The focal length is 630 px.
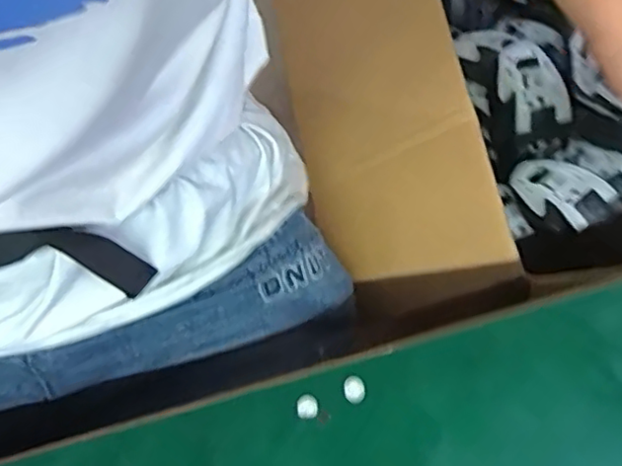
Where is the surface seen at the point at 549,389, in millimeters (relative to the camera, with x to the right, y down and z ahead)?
(124, 82, 327)

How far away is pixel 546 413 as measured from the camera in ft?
1.061

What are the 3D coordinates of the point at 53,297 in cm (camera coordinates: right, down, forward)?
(-15.1, 3.8, 37.0)

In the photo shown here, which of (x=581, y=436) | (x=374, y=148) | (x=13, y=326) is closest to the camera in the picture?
(x=581, y=436)

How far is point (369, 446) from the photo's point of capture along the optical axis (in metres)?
0.322

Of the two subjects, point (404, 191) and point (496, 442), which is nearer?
point (496, 442)

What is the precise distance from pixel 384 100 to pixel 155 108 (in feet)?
0.901

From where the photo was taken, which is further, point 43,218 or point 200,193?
point 200,193

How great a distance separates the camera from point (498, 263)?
1.582 feet

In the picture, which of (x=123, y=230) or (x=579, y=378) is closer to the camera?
(x=579, y=378)

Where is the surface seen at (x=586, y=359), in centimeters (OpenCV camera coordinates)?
(14.6, 6.7, 33.1)

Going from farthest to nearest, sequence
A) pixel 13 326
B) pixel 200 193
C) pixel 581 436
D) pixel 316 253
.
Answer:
1. pixel 316 253
2. pixel 200 193
3. pixel 13 326
4. pixel 581 436

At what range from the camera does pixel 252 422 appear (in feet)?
1.073

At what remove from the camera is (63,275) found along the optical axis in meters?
0.366

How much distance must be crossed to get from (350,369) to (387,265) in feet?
0.672

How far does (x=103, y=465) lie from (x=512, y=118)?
0.467m

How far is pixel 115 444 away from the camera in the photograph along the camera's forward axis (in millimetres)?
322

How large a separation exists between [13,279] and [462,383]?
0.840 feet

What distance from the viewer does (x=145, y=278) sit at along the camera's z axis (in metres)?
0.389

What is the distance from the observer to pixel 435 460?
31.8 cm

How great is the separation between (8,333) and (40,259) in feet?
0.176

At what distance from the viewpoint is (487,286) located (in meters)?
0.486

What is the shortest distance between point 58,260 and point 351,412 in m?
0.187
